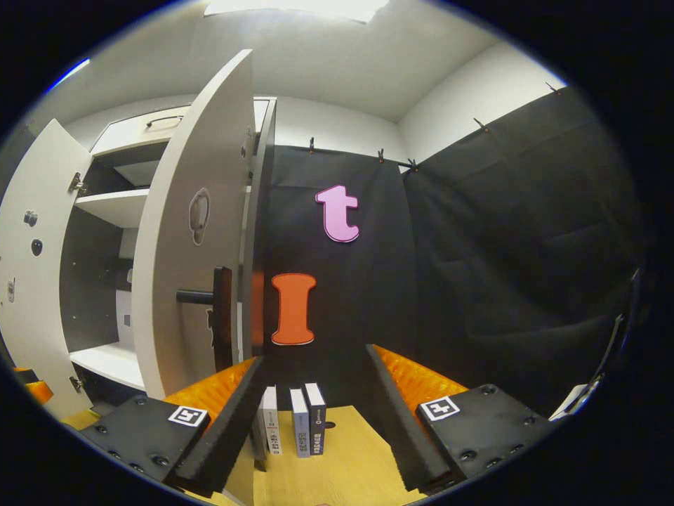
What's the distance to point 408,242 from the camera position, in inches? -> About 39.0 inches.
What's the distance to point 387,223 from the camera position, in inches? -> About 38.7 inches.
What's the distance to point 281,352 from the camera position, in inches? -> About 28.7 inches.
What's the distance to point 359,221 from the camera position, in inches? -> About 37.2 inches.
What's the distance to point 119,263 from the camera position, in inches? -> About 18.9 inches.
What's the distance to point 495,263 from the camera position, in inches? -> About 27.1 inches.
